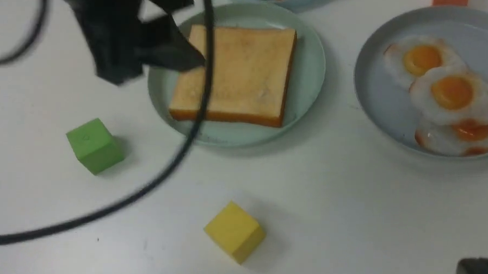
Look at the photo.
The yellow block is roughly 4.3 cm across.
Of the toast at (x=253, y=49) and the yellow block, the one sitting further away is the toast.
